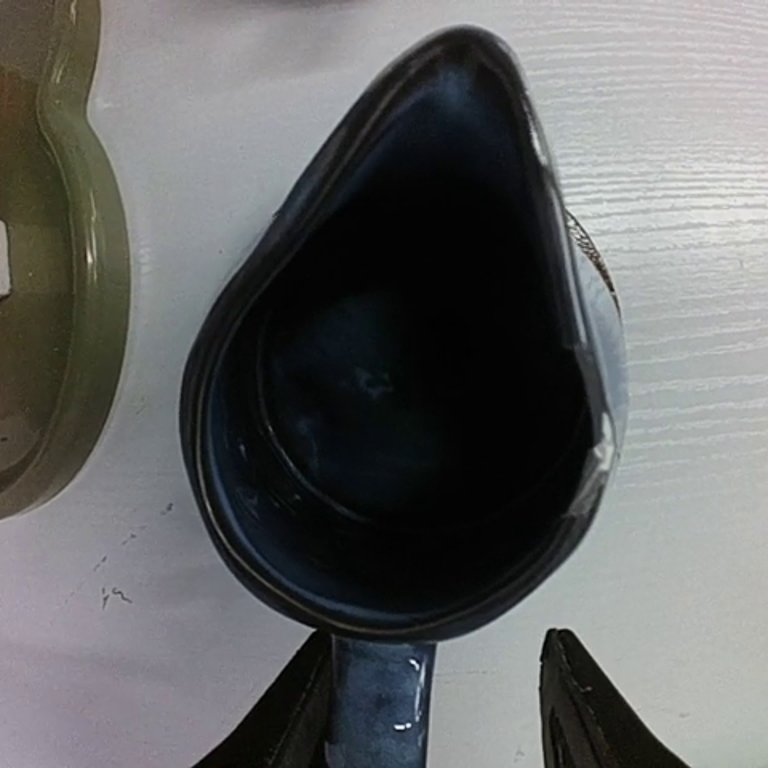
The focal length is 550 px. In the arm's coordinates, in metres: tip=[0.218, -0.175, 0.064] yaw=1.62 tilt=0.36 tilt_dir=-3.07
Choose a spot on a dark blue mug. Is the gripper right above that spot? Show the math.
Dark blue mug: at (404, 391)
Spot straight below the gripper: (445, 656)
Error right in the picture ≈ -0.011 m
Error up in the picture ≈ 0.046 m
Picture right, in the arm's axes = (cos(yaw), sin(yaw)) = (cos(1.62), sin(1.62)) = (-0.049, 0.999)
Picture up, in the arm's axes = (-sin(yaw), cos(yaw)) = (-0.999, -0.049)
Move = error right · picture right + error up · picture up = -0.011 · (-0.049, 0.999) + 0.046 · (-0.999, -0.049) = (-0.045, -0.013) m
Goal = tip + move = (0.218, -0.175) + (-0.045, -0.013) = (0.173, -0.188) m
Distance to move = √((-0.045)² + (-0.013)²) = 0.047 m
Lined up (within 0.02 m)? 0.047 ≥ 0.02, so no
